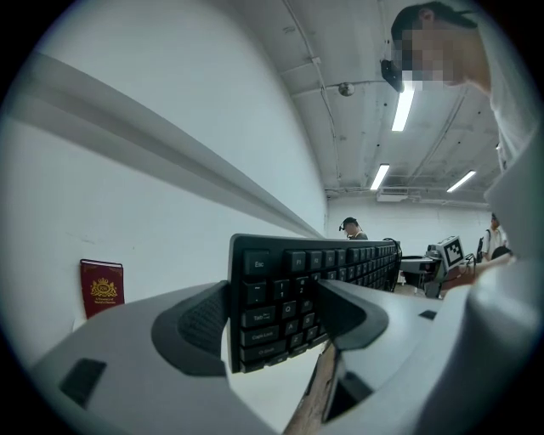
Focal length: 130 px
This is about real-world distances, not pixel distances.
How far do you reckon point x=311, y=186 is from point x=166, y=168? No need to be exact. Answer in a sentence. That's roughly 198cm.
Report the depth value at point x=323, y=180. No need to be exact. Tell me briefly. Roughly 331cm.
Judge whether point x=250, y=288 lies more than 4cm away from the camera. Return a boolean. True
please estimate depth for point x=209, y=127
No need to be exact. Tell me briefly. Close to 44cm.
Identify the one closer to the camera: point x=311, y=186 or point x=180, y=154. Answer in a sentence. Point x=180, y=154 sits closer.
